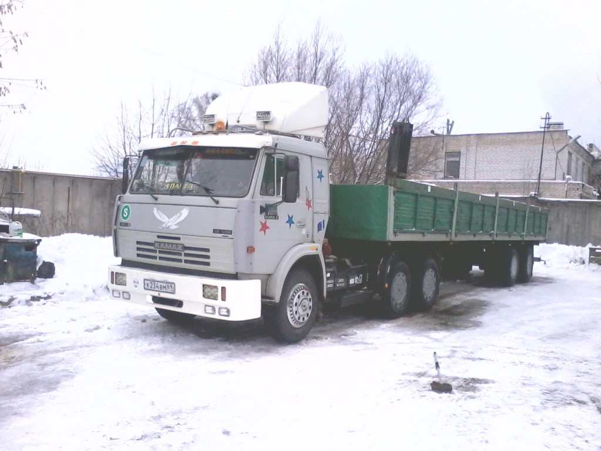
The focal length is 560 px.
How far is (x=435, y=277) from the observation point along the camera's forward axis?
1036 cm

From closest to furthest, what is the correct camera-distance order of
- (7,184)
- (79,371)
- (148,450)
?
(148,450)
(79,371)
(7,184)

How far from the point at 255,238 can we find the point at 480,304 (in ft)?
20.9

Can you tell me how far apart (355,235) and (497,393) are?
11.6 ft

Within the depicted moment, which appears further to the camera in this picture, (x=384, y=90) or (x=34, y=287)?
(x=384, y=90)

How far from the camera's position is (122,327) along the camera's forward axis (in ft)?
25.7

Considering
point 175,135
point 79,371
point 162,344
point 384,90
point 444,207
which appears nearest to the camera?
point 79,371

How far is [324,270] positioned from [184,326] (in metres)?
2.23

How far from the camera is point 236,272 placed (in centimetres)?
641

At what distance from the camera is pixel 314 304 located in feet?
24.6

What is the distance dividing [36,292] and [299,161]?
538cm

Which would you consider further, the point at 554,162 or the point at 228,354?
the point at 554,162

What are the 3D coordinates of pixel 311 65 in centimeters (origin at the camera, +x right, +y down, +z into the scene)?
(37, -516, 1789)

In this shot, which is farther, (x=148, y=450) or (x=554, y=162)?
(x=554, y=162)

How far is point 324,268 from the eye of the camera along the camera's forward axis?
7621mm

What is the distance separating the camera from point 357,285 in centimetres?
873

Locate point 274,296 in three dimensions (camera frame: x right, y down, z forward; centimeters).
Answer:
(-31, 85, 668)

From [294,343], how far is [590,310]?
258 inches

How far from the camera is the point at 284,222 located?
6.92m

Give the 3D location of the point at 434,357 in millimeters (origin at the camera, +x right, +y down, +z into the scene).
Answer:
(1593, 1572, 6594)

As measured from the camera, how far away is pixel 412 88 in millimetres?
19297

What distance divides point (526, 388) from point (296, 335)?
9.23 feet

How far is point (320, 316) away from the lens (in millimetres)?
7766
